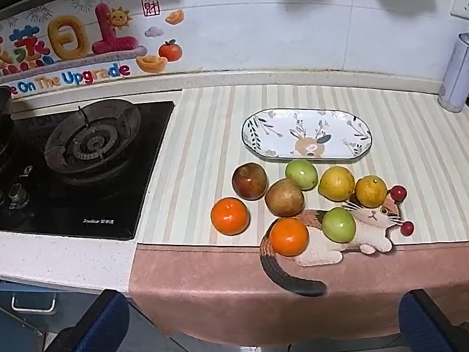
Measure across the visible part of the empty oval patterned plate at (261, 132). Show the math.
Actual size ≈ 28.8 cm
Opposite edges: (241, 134), (372, 136)
Size in the image = √((372 - 241)² + (136 - 134)²) = 131 px
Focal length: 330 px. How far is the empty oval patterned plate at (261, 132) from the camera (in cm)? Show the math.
Distance from the camera = focal length · actual size / size in the image = 330 · 28.8 / 131 = 72.5 cm
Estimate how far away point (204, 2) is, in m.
0.664
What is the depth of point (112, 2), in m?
0.640
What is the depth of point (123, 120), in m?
0.717
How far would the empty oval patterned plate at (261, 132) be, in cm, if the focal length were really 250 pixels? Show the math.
Distance from the camera = focal length · actual size / size in the image = 250 · 28.8 / 131 = 55.0 cm
